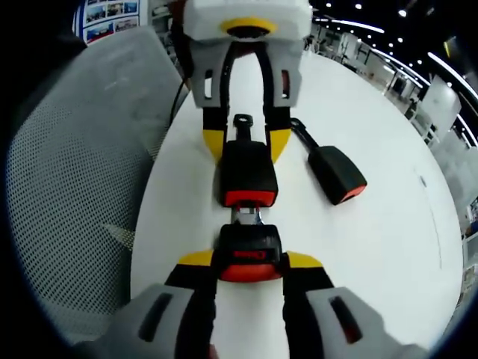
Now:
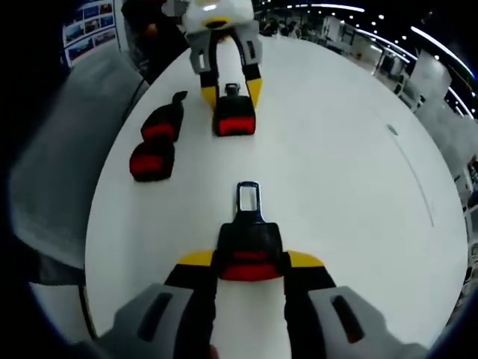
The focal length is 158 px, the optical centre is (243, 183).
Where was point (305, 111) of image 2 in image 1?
[370, 164]
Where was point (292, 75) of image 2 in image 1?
[346, 111]
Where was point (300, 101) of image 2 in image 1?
[364, 150]
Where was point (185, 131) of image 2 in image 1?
hidden
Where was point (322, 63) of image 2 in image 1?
[358, 93]
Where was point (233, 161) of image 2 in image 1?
[333, 232]
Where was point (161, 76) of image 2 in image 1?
hidden
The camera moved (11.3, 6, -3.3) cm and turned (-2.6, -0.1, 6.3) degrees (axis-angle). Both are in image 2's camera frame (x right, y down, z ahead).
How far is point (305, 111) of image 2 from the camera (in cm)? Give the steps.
In image 1: (370, 164)
Lens distortion: too large to triangulate
Depth by eye ≈ 24.3 cm
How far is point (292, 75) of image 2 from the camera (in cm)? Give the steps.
In image 1: (346, 111)
Lens distortion: too large to triangulate
Depth by eye ≈ 33.7 cm
